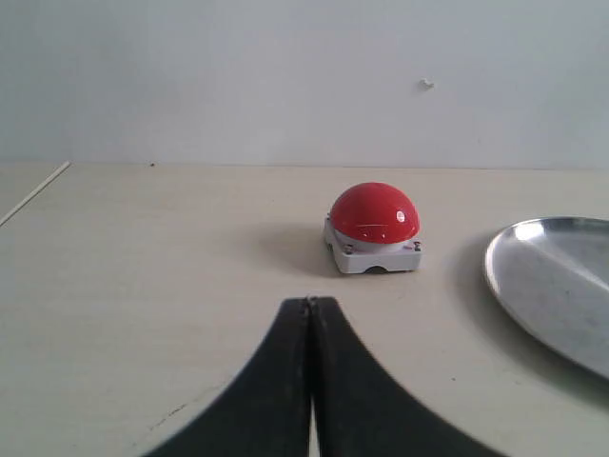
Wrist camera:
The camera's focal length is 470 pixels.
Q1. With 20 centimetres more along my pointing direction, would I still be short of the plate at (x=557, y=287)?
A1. Yep.

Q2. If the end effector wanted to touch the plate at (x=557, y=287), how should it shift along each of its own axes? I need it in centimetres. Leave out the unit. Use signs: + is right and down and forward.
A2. 24, 16, 30

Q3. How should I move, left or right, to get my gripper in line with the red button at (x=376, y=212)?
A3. right

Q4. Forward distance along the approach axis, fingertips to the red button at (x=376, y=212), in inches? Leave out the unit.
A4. 13

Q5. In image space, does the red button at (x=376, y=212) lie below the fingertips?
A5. Nope.

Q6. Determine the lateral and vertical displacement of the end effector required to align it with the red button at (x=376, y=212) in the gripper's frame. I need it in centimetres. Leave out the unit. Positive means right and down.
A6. 7, 9

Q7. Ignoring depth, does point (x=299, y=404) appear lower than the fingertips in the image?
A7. Yep.

